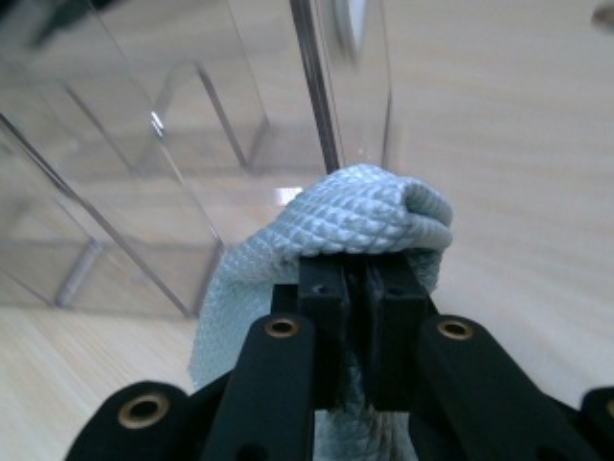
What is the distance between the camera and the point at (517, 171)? Approximately 0.21 m.
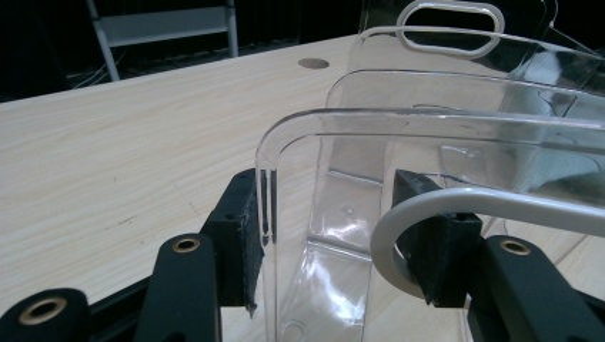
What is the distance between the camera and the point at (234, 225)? Approximately 0.07 m.
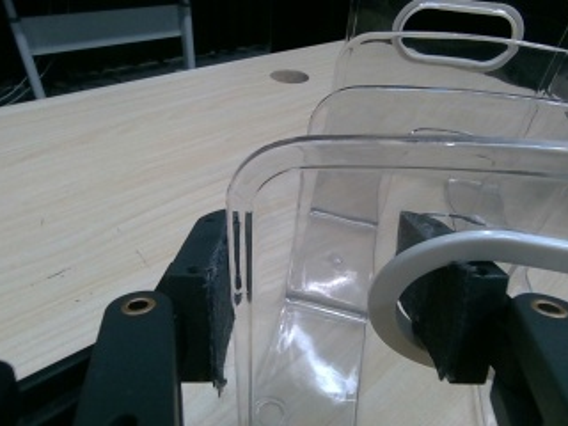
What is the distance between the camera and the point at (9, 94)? Approximately 1.81 m.
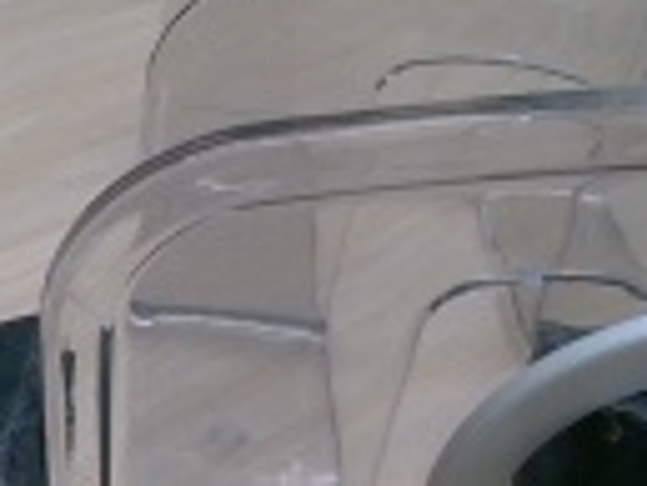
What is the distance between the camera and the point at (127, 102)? Approximately 0.38 m.
